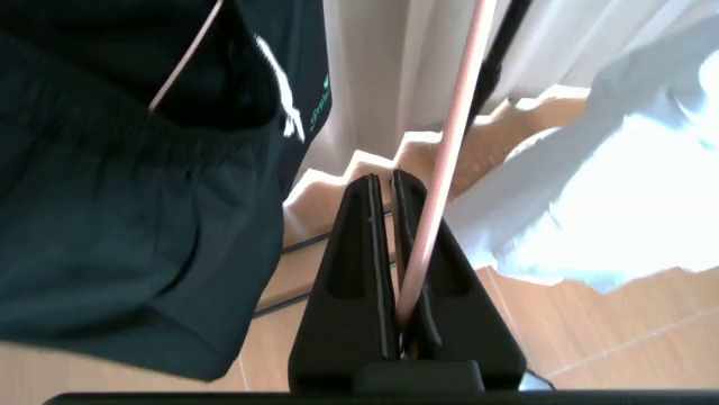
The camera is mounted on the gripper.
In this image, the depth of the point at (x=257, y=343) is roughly 115.3 cm.
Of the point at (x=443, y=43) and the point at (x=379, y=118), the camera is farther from the point at (x=379, y=118).
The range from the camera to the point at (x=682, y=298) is 114.0 cm.
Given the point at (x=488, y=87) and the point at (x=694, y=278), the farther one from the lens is the point at (x=694, y=278).
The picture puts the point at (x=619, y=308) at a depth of 113.8 cm.
